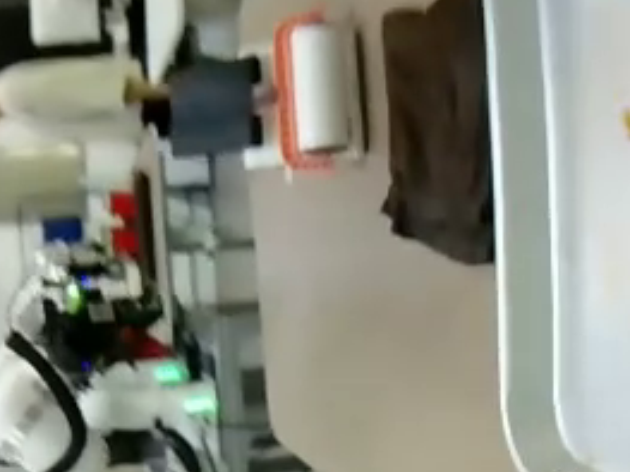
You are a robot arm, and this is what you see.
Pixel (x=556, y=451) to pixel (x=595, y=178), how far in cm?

~14.4 cm

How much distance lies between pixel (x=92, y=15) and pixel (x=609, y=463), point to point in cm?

~489.9 cm

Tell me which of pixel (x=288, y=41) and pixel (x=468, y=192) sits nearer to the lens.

pixel (x=468, y=192)

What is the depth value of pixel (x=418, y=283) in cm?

~66.2 cm

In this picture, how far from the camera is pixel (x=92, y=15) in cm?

~488.2 cm

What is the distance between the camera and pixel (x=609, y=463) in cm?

~41.2 cm

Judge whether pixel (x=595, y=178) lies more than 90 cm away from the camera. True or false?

false

